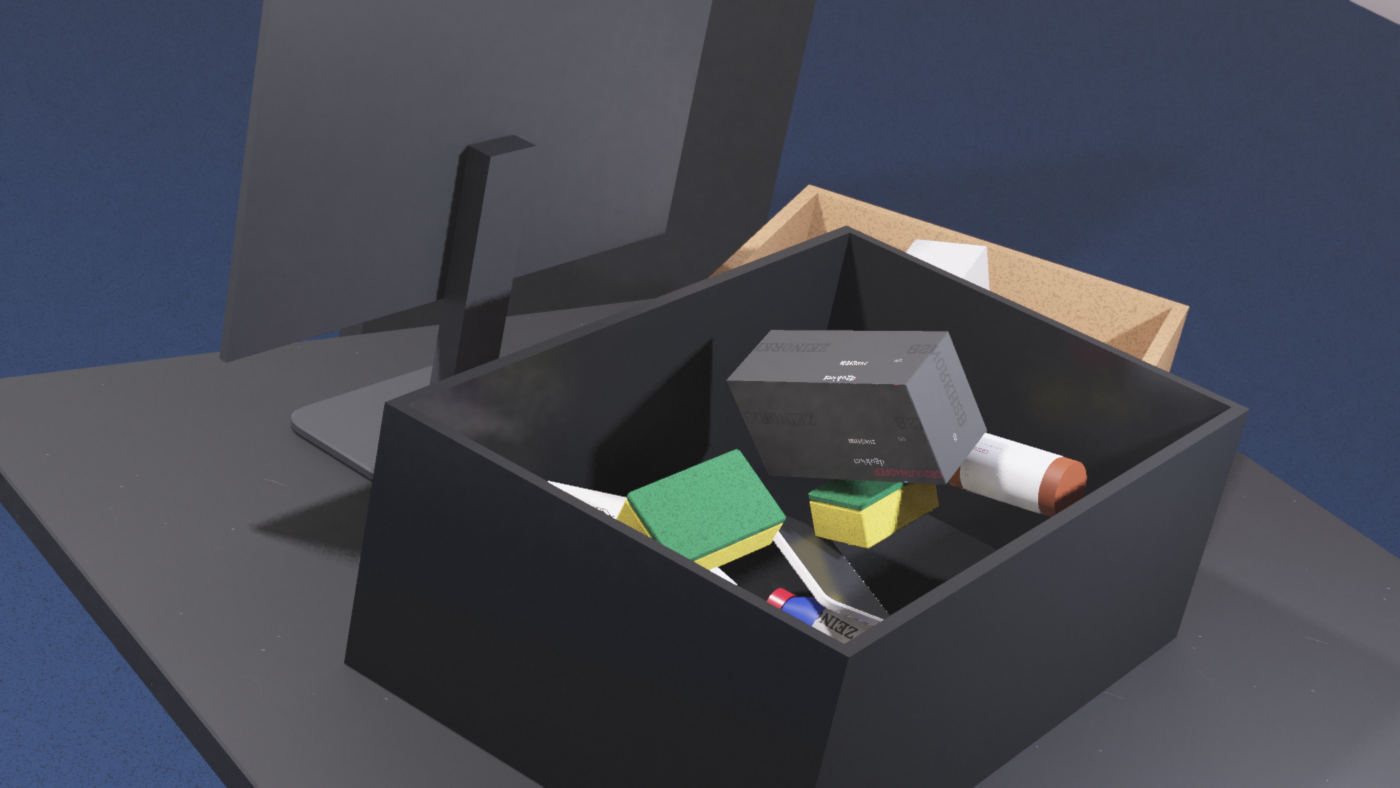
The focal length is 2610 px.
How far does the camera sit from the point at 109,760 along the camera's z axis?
122.70 inches

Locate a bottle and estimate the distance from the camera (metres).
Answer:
(1021,476), 2.037 metres

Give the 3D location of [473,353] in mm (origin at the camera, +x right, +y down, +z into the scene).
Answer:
(-192, -34, 2216)

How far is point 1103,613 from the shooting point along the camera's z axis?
2026mm

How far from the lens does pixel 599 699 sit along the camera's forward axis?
70.42 inches

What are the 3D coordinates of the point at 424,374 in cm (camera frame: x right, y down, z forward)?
(-24.8, -1.8, 235.2)

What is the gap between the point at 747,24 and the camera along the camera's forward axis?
140.31 inches

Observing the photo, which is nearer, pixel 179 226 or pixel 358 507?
pixel 358 507

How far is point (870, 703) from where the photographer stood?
171.2cm

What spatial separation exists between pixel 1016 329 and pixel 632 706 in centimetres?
60.1

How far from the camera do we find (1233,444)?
2.117 metres

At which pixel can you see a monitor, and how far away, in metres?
[445, 169], 2.125 metres

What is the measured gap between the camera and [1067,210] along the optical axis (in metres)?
5.391

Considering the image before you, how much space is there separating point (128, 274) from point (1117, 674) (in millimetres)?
2552

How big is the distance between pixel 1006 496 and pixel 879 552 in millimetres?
210

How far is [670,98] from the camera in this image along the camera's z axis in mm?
2327

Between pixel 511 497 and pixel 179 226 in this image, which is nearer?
pixel 511 497

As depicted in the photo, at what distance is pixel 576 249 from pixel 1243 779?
29.09 inches

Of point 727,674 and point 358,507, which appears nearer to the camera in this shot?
point 727,674
